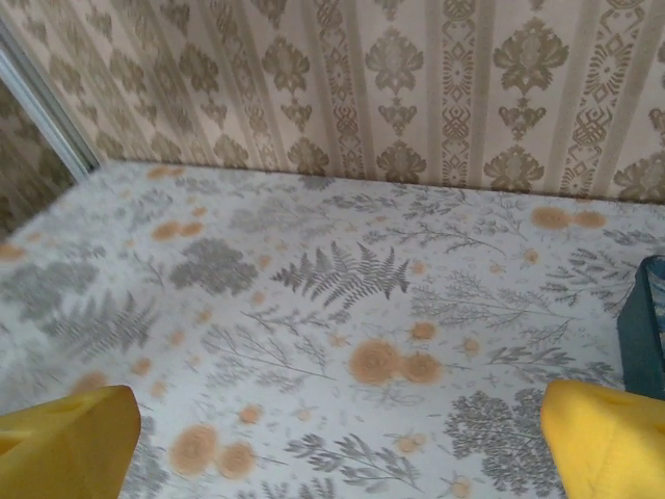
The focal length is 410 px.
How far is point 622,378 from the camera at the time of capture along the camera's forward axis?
0.323 meters

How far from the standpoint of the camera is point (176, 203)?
625mm

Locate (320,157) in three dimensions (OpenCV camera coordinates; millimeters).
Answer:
(-22, -135, 597)

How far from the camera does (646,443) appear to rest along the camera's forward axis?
65 mm

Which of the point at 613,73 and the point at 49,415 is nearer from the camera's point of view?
the point at 49,415

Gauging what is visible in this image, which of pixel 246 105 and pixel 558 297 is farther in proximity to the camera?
pixel 246 105

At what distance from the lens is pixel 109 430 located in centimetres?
8.3

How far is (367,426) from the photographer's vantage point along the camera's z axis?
0.333 meters

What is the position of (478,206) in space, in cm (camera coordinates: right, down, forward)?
(17.6, -5.3, 50.0)

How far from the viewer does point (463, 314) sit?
0.394m

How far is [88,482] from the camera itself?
0.077 metres

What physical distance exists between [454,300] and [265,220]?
10.87 inches

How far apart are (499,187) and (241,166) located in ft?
1.316

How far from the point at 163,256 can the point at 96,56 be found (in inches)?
13.76

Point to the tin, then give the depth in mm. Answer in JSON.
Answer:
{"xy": [644, 323], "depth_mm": 288}

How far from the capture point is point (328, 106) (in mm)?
533

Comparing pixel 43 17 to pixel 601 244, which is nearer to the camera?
pixel 601 244

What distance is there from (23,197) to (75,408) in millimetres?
837
